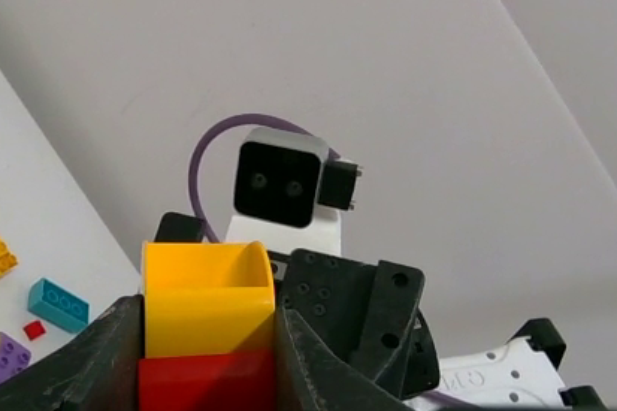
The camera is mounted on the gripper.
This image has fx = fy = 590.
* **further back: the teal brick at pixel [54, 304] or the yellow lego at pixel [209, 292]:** the teal brick
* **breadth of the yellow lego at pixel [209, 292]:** 1.2 inches
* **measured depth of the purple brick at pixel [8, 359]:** 19.2 inches
